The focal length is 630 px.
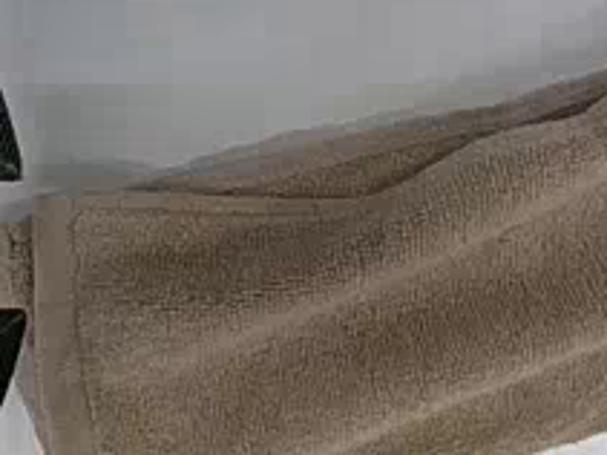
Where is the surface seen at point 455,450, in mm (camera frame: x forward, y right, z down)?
(274, 65, 96)

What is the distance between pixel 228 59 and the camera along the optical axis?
213 millimetres

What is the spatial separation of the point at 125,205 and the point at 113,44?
5.4 cm

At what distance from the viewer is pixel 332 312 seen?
0.241m

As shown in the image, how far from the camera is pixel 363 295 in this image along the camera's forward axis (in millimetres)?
239

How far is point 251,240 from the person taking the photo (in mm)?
225

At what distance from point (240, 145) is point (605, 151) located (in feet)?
0.424

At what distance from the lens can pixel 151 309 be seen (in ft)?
0.711

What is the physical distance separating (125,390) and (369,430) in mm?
97

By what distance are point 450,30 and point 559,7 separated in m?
0.041

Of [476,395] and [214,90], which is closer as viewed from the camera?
[214,90]

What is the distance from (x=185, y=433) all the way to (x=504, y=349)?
0.129m

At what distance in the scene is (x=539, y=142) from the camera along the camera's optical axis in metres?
0.231

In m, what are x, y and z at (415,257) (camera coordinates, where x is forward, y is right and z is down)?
(0.231, 0.040, 0.011)

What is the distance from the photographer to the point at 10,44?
0.640 feet

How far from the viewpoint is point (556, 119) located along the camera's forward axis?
9.34 inches

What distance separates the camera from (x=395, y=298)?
249mm

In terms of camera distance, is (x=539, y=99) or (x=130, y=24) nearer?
(x=130, y=24)

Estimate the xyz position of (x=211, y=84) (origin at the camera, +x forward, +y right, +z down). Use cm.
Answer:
(21.4, -3.2, -4.9)

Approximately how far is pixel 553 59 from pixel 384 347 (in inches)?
4.87

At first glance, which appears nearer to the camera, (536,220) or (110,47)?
(110,47)
